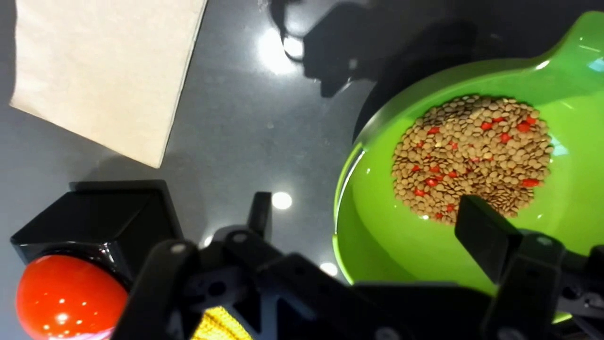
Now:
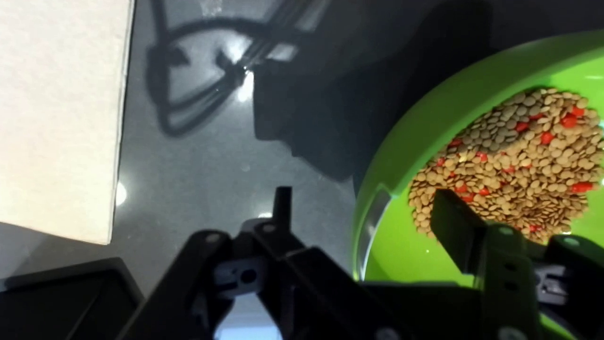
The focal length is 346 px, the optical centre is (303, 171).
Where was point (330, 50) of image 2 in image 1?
[348, 44]
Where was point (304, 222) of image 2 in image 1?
[308, 177]
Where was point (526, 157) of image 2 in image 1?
[488, 151]
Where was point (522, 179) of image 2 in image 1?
[483, 169]
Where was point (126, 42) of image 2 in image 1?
[199, 16]
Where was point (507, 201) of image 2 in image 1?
[470, 185]
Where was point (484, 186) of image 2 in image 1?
[453, 169]
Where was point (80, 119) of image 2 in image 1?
[156, 68]
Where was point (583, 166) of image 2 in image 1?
[533, 165]
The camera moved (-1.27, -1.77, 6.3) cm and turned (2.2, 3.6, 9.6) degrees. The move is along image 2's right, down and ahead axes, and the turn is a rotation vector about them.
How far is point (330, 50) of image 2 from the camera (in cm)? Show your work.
Match in image 1: (348, 44)
Lens distortion: small
Without the rotation = (348, 44) rotated by (-2.2, -3.6, -9.6) degrees = (305, 56)
Shift in x = 305 - 330 = -25 px
Pixels from centre = 305 - 303 = 2 px
Depth = (focal length * move right - pixels from centre * move ahead) / shift = (346 * (-1.27) - 2 * 6.3) / (-25) = (-439.42 - 12.6) / (-25) = -452.02 / (-25) = 18.1 cm
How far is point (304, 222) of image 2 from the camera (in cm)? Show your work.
Match in image 1: (308, 177)
Lens distortion: small
Without the rotation = (308, 177) rotated by (-2.2, -3.6, -9.6) degrees = (288, 191)
Shift in y = 191 - 222 = -31 px
Pixels from centre = 191 - 171 = 20 px
Depth = (focal length * move down - pixels from centre * move ahead) / shift = (346 * (-1.77) - 20 * 6.3) / (-31) = (-612.42 - 126) / (-31) = -738.42 / (-31) = 23.8 cm
